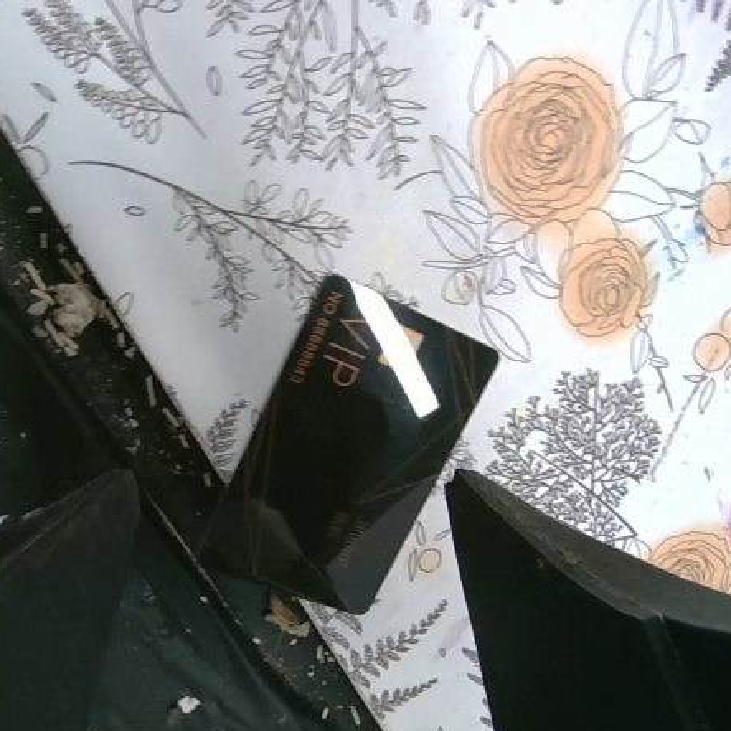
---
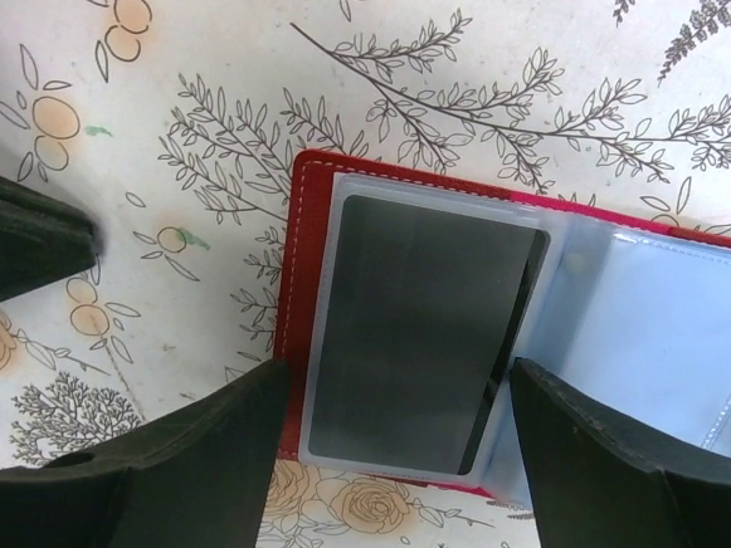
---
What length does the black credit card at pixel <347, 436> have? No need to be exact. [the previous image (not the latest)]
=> 9 cm
